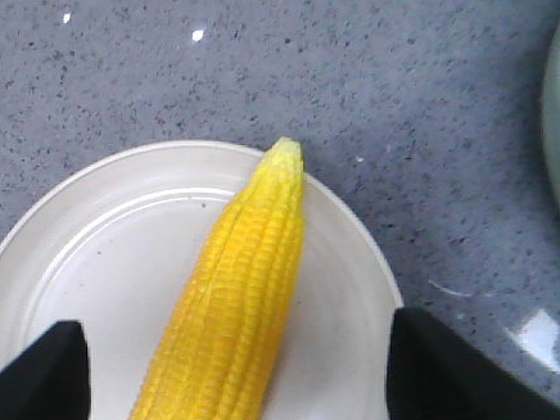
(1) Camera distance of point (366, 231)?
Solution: 276 millimetres
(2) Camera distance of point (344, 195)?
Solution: 307 millimetres
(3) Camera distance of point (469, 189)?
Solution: 306 millimetres
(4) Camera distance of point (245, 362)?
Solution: 245 millimetres
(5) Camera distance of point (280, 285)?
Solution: 255 millimetres
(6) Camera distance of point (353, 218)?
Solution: 277 millimetres
